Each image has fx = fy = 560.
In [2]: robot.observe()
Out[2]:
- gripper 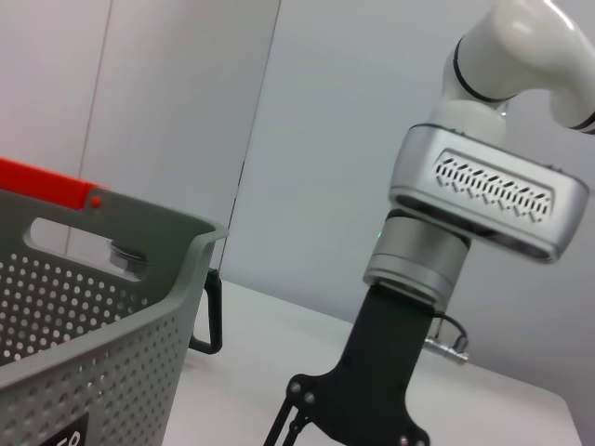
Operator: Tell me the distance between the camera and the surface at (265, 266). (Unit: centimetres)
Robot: 98.9 centimetres.
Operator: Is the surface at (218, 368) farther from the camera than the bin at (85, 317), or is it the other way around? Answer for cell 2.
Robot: The surface at (218, 368).
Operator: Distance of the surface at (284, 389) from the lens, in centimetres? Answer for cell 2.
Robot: 61.8 centimetres.
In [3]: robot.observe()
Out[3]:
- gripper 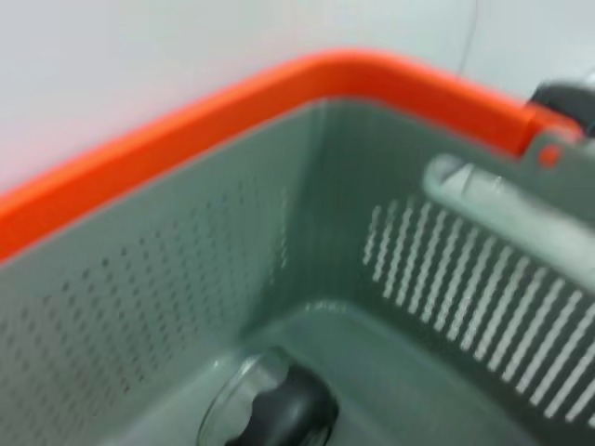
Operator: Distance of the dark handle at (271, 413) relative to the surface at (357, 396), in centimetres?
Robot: 9.1 centimetres.
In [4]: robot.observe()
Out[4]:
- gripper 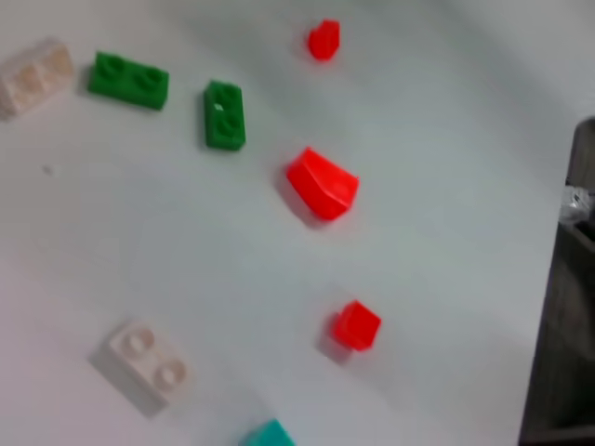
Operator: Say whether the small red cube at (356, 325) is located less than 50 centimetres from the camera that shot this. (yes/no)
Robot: Yes.
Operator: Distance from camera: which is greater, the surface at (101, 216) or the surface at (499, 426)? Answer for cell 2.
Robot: The surface at (499, 426).
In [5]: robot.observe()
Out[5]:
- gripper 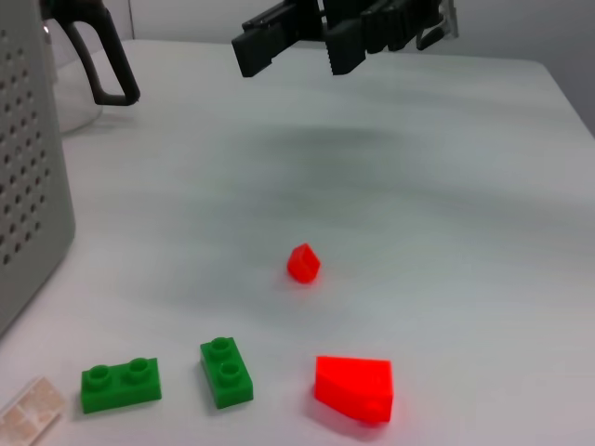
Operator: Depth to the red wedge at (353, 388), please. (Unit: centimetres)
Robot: 22.6 centimetres.
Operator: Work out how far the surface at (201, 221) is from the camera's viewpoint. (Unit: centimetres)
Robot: 37.1 centimetres.
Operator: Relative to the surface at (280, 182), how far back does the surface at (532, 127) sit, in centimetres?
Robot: 10.7 centimetres.
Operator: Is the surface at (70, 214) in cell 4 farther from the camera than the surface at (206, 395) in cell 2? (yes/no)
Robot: No.
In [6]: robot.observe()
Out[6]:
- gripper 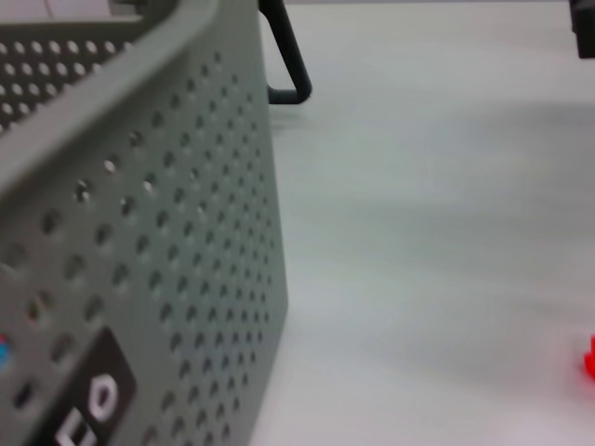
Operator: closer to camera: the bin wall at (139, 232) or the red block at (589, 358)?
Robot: The bin wall.
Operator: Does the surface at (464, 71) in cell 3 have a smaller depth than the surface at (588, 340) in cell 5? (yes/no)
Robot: No.
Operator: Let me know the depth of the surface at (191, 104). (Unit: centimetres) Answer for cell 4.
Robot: 26.3 centimetres.
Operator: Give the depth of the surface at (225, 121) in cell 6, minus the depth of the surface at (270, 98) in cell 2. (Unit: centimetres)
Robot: -78.3 centimetres.
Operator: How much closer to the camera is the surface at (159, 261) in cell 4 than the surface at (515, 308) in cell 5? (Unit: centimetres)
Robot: 7.0 centimetres.
